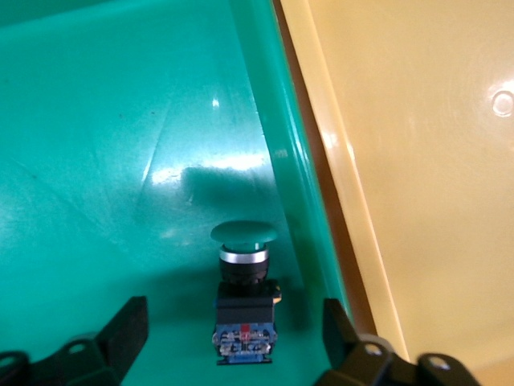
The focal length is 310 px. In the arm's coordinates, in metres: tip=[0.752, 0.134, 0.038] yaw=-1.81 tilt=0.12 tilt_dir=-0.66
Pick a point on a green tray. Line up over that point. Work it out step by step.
Green tray: pixel (152, 129)
Going straight down, the gripper lands at: (238, 299)
Error right in the picture ≈ -0.053 m
Error up in the picture ≈ 0.101 m
Picture right, in the arm's axes = (cos(yaw), sin(yaw)) = (cos(-1.81), sin(-1.81)) = (-0.237, -0.972)
Picture up, in the arm's axes = (-sin(yaw), cos(yaw)) = (0.972, -0.237)
Move = error right × picture right + error up × picture up = -0.053 × (-0.237, -0.972) + 0.101 × (0.972, -0.237) = (0.111, 0.028) m
Goal = tip + move = (0.752, 0.134) + (0.111, 0.028) = (0.863, 0.162) m
Length of the move = √(0.111² + 0.028²) = 0.114 m
Lined up before moving (within 0.02 m)? 0.114 ≥ 0.02, so no
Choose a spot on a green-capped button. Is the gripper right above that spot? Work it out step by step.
Green-capped button: pixel (243, 236)
Going straight down, the gripper lands at: (238, 299)
Error right in the picture ≈ 0.003 m
Error up in the picture ≈ 0.035 m
Picture right, in the arm's axes = (cos(yaw), sin(yaw)) = (cos(-1.81), sin(-1.81)) = (-0.237, -0.972)
Picture up, in the arm's axes = (-sin(yaw), cos(yaw)) = (0.972, -0.237)
Move = error right × picture right + error up × picture up = 0.003 × (-0.237, -0.972) + 0.035 × (0.972, -0.237) = (0.033, -0.011) m
Goal = tip + move = (0.752, 0.134) + (0.033, -0.011) = (0.785, 0.123) m
Length of the move = √(0.033² + (-0.011)²) = 0.035 m
Lined up (within 0.02 m)? 0.035 ≥ 0.02, so no
